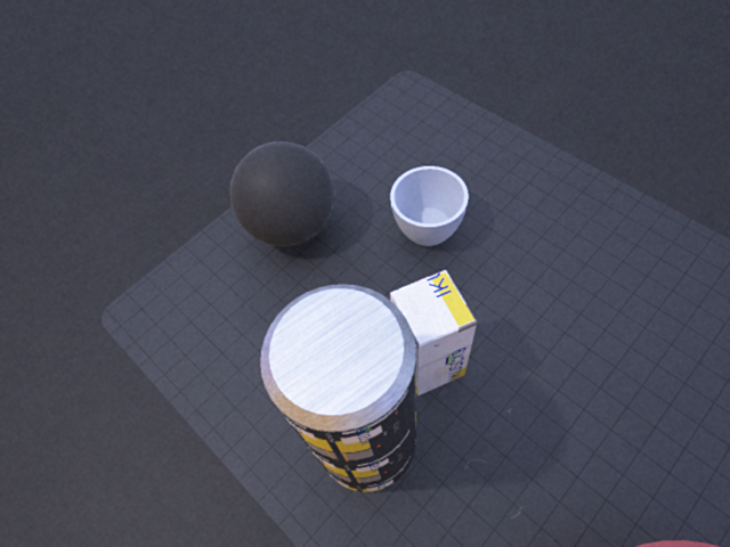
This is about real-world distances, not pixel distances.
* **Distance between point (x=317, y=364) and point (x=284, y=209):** 15.7 cm
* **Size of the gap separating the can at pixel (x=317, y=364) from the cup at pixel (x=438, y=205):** 9.7 cm
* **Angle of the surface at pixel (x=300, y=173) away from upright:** 55 deg
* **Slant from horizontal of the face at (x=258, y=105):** 0 deg
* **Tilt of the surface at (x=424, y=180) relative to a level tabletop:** 82 deg
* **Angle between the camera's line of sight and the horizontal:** 59 deg
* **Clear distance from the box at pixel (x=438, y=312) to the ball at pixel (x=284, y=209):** 8.5 cm
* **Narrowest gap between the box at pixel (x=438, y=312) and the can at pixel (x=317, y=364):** 1.2 cm
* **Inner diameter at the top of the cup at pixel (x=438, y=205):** 4.4 cm
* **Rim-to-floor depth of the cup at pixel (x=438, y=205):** 3.1 cm
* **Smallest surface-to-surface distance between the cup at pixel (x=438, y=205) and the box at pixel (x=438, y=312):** 5.3 cm
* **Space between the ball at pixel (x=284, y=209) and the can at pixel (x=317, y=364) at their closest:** 9.9 cm
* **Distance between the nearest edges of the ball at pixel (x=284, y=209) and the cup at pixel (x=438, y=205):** 3.7 cm
